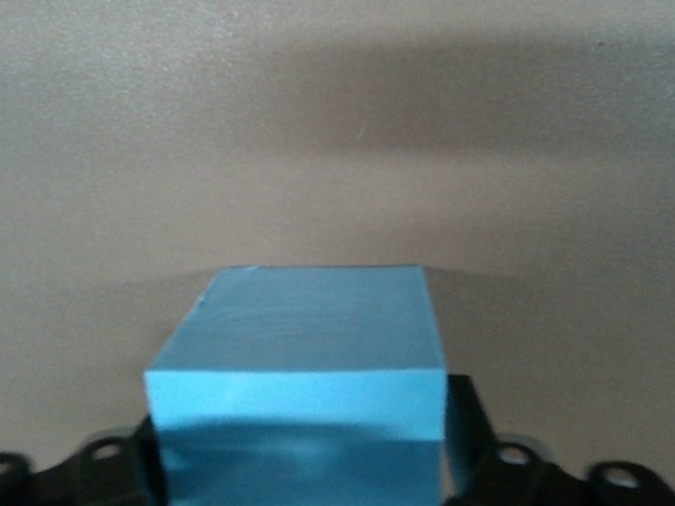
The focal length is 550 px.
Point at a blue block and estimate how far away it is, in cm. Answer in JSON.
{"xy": [296, 387], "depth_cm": 11.1}
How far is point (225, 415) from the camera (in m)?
0.113
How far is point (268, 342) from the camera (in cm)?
12.1
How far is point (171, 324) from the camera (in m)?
0.167
